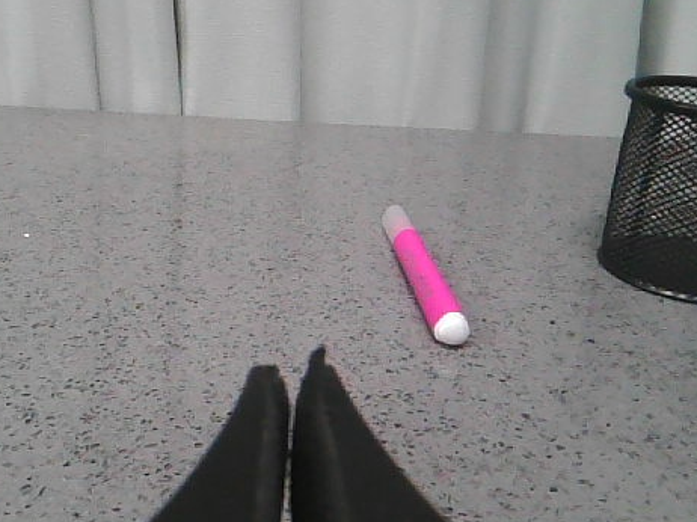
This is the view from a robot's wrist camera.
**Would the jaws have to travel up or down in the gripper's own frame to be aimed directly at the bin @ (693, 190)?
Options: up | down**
down

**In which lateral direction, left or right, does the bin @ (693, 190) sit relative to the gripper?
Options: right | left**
right

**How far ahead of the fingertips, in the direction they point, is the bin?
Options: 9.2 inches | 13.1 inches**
9.2 inches

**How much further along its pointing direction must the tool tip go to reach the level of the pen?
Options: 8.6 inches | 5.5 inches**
8.6 inches

